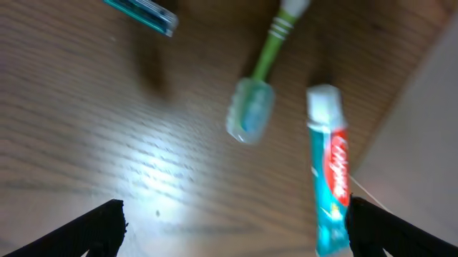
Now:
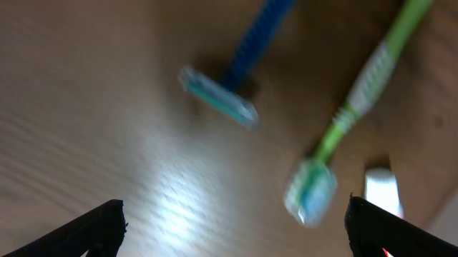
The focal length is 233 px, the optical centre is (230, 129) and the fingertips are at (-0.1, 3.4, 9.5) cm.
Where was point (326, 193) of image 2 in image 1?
[265, 107]
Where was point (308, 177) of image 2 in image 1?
[247, 95]
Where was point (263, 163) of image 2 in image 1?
[199, 86]
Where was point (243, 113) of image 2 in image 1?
[161, 21]
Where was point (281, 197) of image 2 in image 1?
[223, 123]
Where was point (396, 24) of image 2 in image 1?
out of view
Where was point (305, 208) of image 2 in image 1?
[244, 128]
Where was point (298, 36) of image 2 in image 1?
out of view
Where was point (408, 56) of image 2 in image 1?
out of view
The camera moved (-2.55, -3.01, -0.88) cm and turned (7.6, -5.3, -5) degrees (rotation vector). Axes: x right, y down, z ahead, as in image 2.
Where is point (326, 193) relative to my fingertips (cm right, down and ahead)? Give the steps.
In image 1: (265, 107)
Lens distortion: small
Corrected for the turn = (265, 107) rotated by (-7.6, 5.3, 5) degrees = (288, 142)
Parallax in y = 142 - 193 = -51 px
Pixels from centre = 142 - 129 = 13 px
Depth = (focal length * move down - pixels from centre * move ahead) / parallax = (233 * (-3.01) - 13 * (-0.88)) / (-51) = (-701.33 - (-11.44)) / (-51) = -689.89 / (-51) = 13.5 cm
Right of the camera = (x - centre x) * depth / focal length = (326 - 230) * 13.5 / 233 = 5.6 cm
Down from the camera = (y - centre y) * depth / focal length = (193 - 129) * 13.5 / 233 = 3.7 cm
From the fingertips = (right, down, depth) - fingertips = (5.6, 3.7, 13.5) - (-0.1, 3.4, 9.5) = (5.7, 0.3, 4.0) cm
Is that point where the fingertips would close? no
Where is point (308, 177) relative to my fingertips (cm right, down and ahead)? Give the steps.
In image 1: (247, 95)
Lens distortion: small
Corrected for the turn = (247, 95) rotated by (-7.6, 5.3, 5) degrees = (270, 128)
Parallax in y = 128 - 177 = -49 px
Pixels from centre = 128 - 129 = -1 px
Depth = (focal length * move down - pixels from centre * move ahead) / parallax = (233 * (-3.01) - (-1) * (-0.88)) / (-49) = (-701.33 - 0.88) / (-49) = -702.21 / (-49) = 14.3 cm
Right of the camera = (x - centre x) * depth / focal length = (308 - 230) * 14.3 / 233 = 4.8 cm
Down from the camera = (y - centre y) * depth / focal length = (177 - 129) * 14.3 / 233 = 2.9 cm
From the fingertips = (right, down, depth) - fingertips = (4.8, 2.9, 14.3) - (-0.1, 3.4, 9.5) = (4.9, -0.5, 4.8) cm
Is that point where the fingertips would close? no
